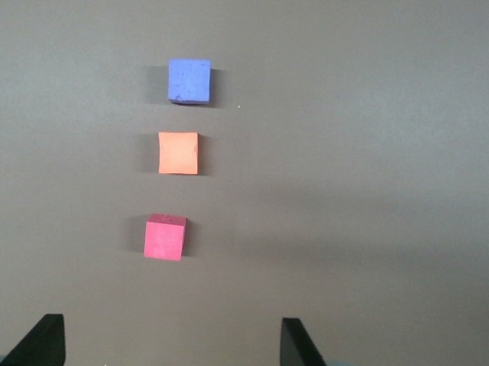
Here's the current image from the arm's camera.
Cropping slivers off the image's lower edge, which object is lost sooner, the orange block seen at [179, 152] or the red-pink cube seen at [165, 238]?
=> The red-pink cube
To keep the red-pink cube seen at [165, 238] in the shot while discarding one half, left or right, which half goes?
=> Right
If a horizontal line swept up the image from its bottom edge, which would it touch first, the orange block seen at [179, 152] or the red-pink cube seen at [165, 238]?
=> The red-pink cube
